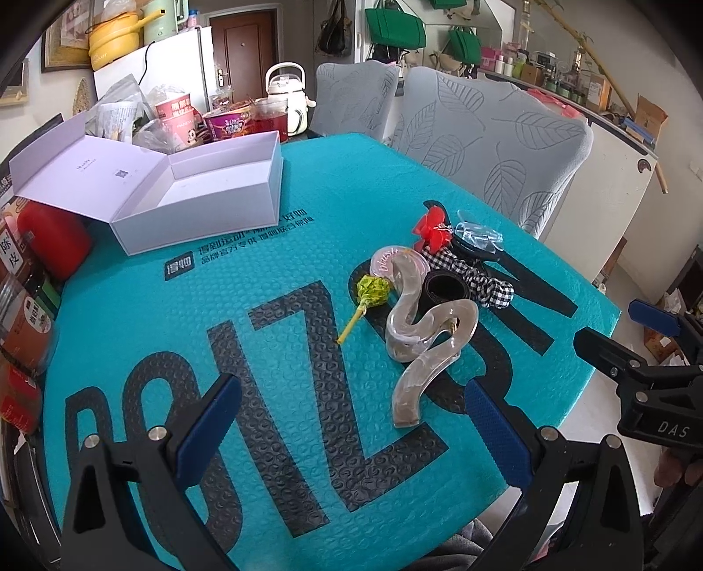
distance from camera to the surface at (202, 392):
6.6 inches
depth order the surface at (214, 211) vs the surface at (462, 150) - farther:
the surface at (462, 150)
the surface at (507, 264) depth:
10.1 inches
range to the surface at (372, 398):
6.8 inches
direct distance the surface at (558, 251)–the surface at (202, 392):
66.8 inches
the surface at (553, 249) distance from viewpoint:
48.2 inches
